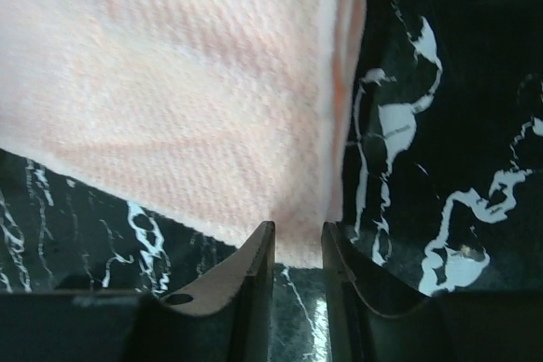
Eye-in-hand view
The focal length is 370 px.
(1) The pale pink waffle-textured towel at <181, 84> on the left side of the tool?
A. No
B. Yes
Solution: B.
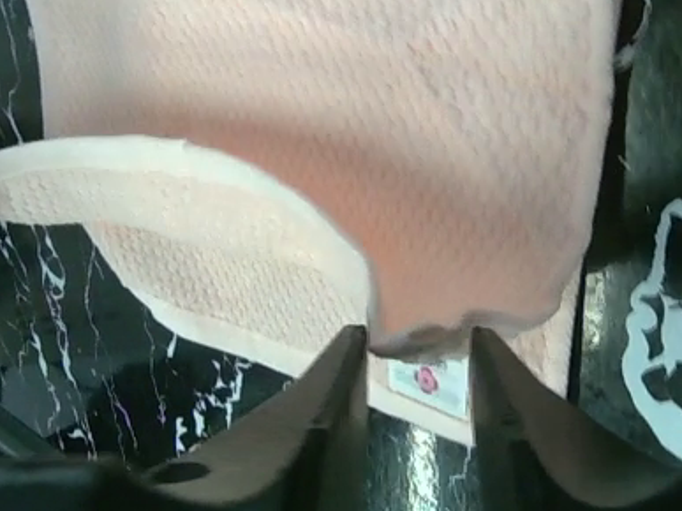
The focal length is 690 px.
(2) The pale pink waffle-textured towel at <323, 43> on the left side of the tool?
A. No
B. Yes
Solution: B.
